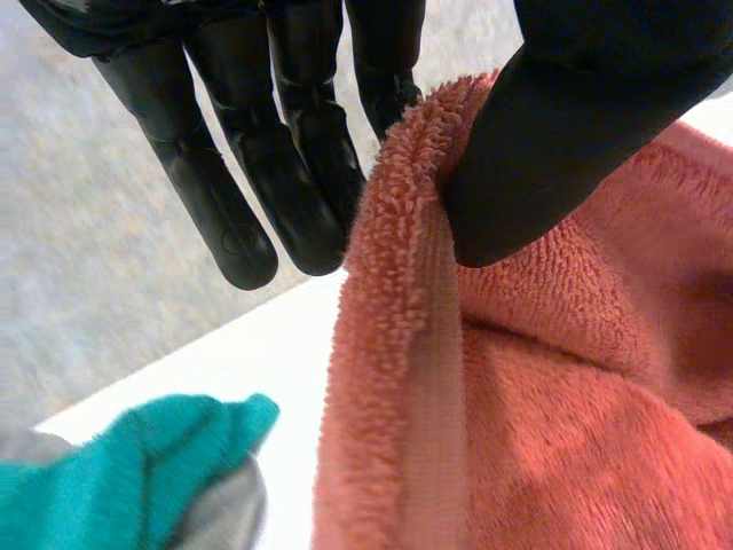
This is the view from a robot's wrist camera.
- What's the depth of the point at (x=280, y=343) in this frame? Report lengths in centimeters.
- Roughly 53.8 centimeters from the viewpoint.
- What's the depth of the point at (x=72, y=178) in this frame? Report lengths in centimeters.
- Roughly 57.3 centimeters from the viewpoint.
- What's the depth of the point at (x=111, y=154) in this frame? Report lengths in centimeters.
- Roughly 58.4 centimeters from the viewpoint.
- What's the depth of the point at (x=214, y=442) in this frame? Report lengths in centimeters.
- Roughly 31.0 centimeters from the viewpoint.
